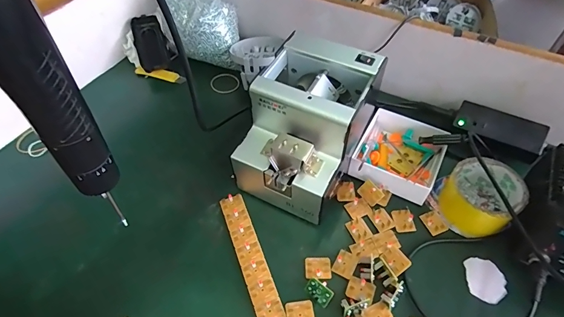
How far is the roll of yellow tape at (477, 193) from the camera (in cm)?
43.1
